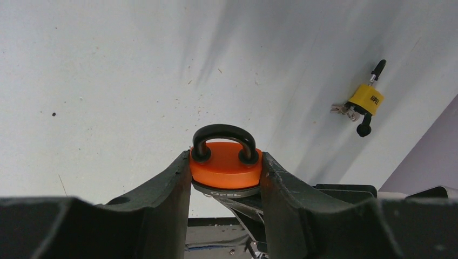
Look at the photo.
open gripper how much for the orange padlock at 224,162? Measure in inches. Reply in plain English. The width across the orange padlock at 224,162 works out to 1.6 in.
Range to the orange padlock at 224,162? Measure in inches. Reply in plain English. The camera sees the orange padlock at 224,162 at a depth of 5.0 in.
